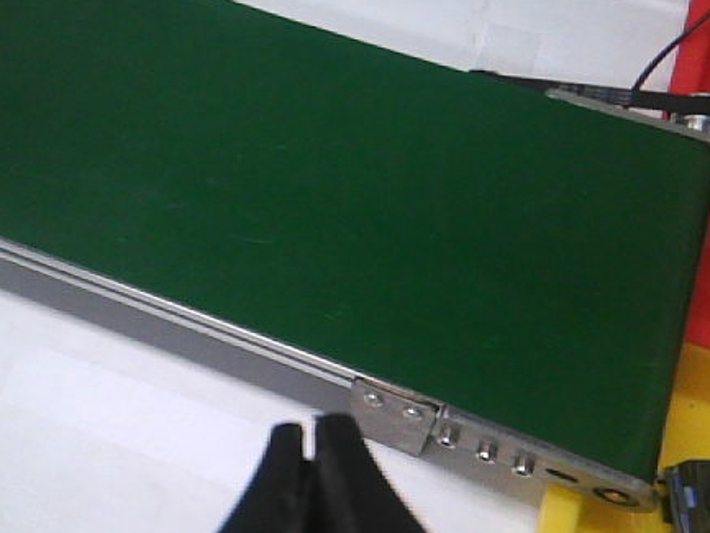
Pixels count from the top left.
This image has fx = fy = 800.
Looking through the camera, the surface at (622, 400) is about thirty centimetres away.
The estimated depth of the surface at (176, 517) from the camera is thirty-four centimetres.
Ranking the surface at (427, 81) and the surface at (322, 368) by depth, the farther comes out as the surface at (427, 81).
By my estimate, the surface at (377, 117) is thirty-five centimetres from the camera.
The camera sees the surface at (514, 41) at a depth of forty-five centimetres.
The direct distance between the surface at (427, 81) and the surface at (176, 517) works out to twenty-two centimetres.
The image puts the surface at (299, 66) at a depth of thirty-six centimetres.
